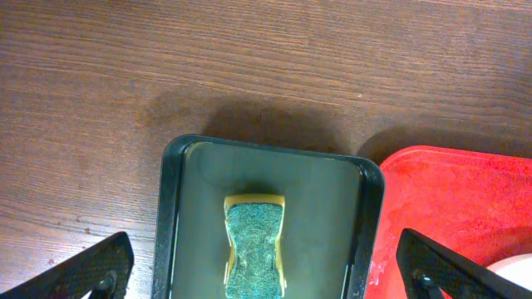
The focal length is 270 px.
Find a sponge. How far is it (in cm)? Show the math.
Pixel: (253, 279)
Edge pixels: (230, 246), (279, 246)
Apparent size = 279 - 230 = 49 px
Actual size: about 4.5 cm
Depth = focal length * actual size / apparent size = 270 * 4.5 / 49 = 24.8 cm
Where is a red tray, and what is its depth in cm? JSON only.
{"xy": [459, 196], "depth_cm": 26.4}
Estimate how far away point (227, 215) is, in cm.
24.1
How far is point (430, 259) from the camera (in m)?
0.077
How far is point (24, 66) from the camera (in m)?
0.266
